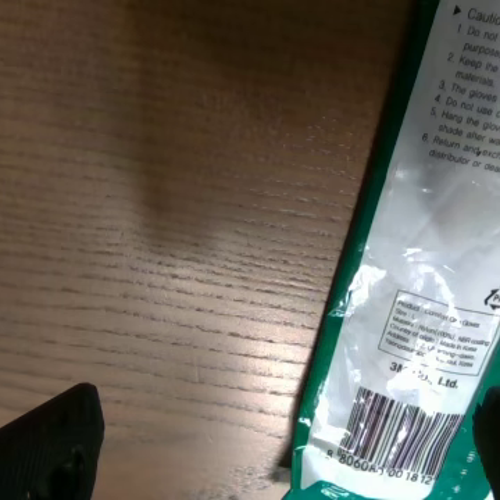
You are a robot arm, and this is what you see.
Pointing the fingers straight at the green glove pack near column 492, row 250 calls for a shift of 2.4 inches to the right and 0.6 inches up.
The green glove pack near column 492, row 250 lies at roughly 5.1 inches from the camera.
